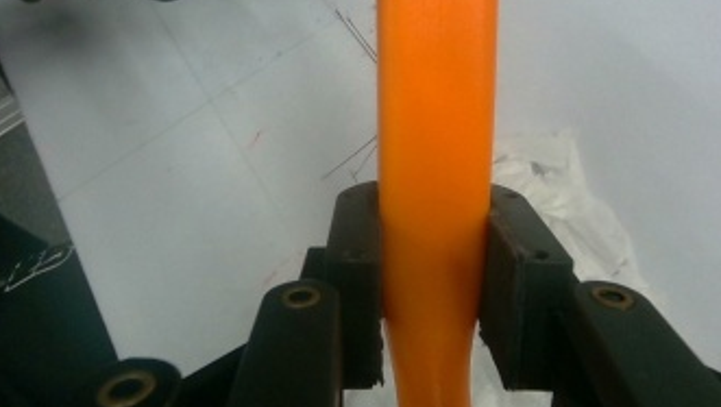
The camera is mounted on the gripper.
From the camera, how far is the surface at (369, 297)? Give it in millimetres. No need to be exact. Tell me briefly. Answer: It's 78mm away.
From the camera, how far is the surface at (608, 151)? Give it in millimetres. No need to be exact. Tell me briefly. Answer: It's 229mm away.
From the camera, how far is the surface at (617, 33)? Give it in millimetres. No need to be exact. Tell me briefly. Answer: It's 248mm away.
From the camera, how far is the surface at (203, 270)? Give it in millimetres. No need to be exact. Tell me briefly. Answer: It's 253mm away.
